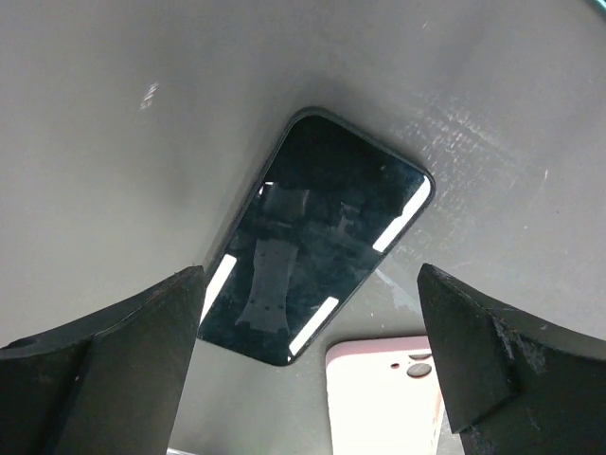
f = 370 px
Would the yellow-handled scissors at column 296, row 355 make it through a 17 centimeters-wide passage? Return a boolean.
yellow-handled scissors not found
